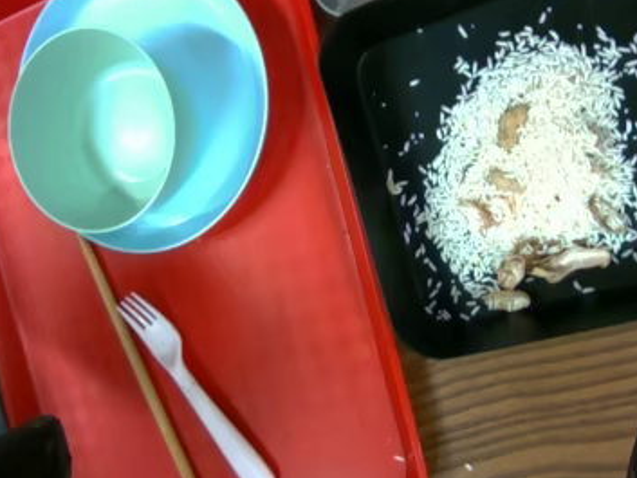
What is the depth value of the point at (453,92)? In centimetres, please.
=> ~32.0 centimeters
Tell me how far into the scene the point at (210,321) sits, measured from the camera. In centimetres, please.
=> ~39.0 centimeters
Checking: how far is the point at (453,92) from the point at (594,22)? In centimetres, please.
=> ~7.9 centimeters
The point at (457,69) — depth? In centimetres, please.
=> ~31.8 centimeters
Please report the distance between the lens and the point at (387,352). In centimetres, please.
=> ~34.3 centimeters
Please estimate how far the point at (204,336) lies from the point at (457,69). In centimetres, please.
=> ~23.1 centimeters
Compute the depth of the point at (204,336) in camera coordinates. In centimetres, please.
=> ~39.3 centimeters
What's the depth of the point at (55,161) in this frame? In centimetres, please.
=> ~38.5 centimeters
